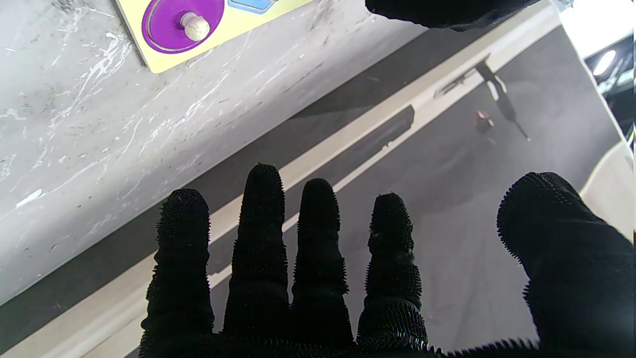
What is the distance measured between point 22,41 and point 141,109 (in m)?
0.094

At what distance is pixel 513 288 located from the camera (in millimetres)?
672

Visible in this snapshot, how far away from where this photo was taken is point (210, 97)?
0.840 ft

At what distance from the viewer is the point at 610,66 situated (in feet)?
10.694

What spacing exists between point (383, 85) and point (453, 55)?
0.235m

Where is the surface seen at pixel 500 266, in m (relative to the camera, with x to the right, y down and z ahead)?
(0.464, 0.209, 0.670)

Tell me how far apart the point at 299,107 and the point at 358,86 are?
15.9 cm

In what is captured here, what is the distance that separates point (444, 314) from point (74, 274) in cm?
69.5

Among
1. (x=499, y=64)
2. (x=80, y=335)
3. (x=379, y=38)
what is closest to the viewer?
(x=80, y=335)

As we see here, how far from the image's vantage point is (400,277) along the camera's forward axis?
4.23 inches

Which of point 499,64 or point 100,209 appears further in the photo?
point 499,64

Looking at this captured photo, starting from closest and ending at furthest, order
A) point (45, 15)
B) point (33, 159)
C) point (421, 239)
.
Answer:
point (45, 15)
point (33, 159)
point (421, 239)

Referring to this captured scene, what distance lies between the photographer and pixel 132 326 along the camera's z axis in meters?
0.392

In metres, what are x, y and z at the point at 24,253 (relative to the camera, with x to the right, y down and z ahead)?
(-0.298, 0.074, 0.273)

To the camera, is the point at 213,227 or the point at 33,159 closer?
the point at 33,159

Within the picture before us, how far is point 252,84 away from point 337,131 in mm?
301

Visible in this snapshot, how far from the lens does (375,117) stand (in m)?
0.602

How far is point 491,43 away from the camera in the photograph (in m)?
0.733

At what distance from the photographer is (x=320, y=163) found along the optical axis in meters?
0.553

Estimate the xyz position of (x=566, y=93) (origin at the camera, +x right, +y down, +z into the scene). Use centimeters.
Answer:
(77.8, -27.2, 82.4)

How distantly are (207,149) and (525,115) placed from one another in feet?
2.771

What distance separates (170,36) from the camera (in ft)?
0.496

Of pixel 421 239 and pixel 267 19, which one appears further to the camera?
pixel 421 239
